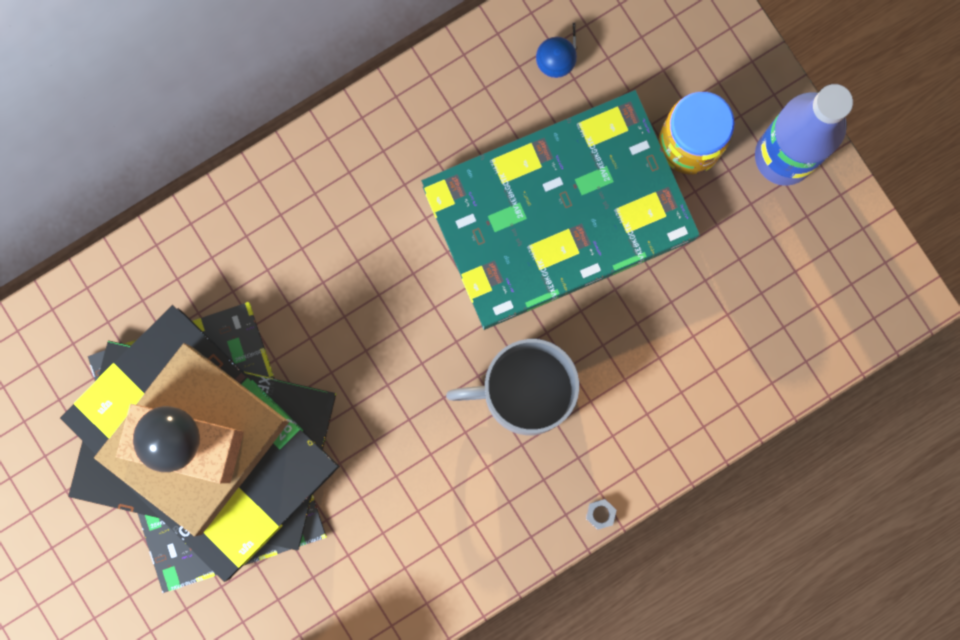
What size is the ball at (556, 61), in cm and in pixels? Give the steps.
Actual size ≈ 3.8 cm
Edges: (556, 37), (556, 77)
Size in pixels = 77 - 37 = 40 px
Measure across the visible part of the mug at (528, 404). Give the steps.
Actual size ≈ 8.7 cm
Edges: (494, 359), (549, 430)
Size in pixels = sqrt((549 - 494)^2 + (430 - 359)^2) = 90 px
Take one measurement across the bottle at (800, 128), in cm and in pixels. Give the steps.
Actual size ≈ 5.8 cm
Edges: (782, 110), (828, 156)
Size in pixels = sqrt((828 - 782)^2 + (156 - 110)^2) = 65 px
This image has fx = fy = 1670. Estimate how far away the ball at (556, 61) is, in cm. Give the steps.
Depth = focal length * actual size / size in pixels = 1670 * 3.8 / 40 = 158.7 cm
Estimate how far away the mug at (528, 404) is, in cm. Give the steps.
Depth = focal length * actual size / size in pixels = 1670 * 8.7 / 90 = 161.4 cm
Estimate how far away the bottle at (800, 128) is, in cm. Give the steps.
Depth = focal length * actual size / size in pixels = 1670 * 5.8 / 65 = 149.0 cm
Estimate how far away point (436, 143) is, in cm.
163.6
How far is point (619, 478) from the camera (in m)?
1.604
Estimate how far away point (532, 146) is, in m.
1.599
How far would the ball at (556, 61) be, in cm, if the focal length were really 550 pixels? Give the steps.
Depth = focal length * actual size / size in pixels = 550 * 3.8 / 40 = 52.2 cm
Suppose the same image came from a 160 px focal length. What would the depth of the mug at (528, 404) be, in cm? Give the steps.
Depth = focal length * actual size / size in pixels = 160 * 8.7 / 90 = 15.5 cm
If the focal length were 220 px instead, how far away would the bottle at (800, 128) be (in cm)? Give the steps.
Depth = focal length * actual size / size in pixels = 220 * 5.8 / 65 = 19.6 cm
